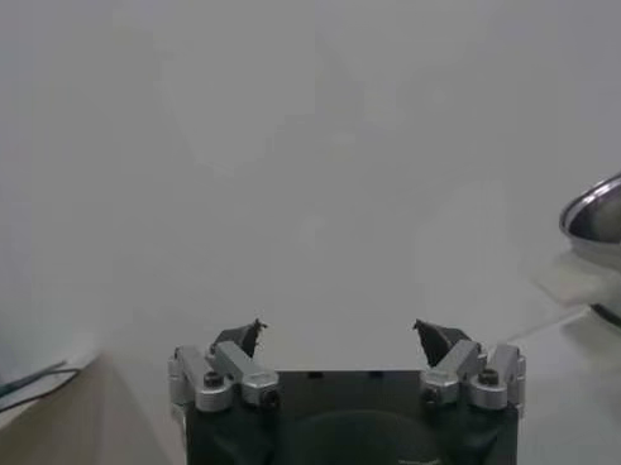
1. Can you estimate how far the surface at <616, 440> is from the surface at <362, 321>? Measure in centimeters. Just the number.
34.6
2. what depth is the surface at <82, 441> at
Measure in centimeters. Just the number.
73.8
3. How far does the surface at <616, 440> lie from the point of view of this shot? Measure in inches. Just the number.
16.1
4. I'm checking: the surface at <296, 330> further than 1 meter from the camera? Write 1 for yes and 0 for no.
0
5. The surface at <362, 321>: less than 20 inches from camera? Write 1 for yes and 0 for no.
0
